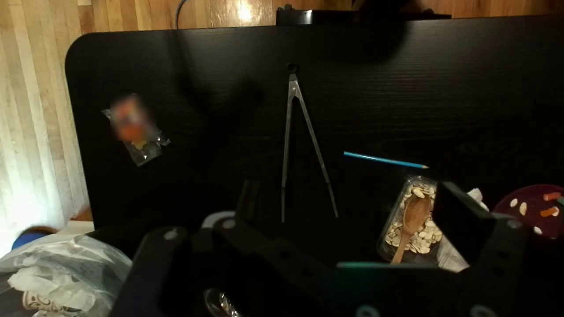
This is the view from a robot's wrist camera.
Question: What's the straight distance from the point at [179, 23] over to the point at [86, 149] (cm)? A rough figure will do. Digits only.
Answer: 87

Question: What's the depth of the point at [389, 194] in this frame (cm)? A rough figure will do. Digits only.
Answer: 66

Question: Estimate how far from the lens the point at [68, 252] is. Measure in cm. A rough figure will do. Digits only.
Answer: 51

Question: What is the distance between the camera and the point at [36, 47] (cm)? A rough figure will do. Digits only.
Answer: 146

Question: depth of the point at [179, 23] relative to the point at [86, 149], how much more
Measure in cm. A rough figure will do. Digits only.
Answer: 66

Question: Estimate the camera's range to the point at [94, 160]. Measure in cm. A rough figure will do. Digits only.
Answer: 72

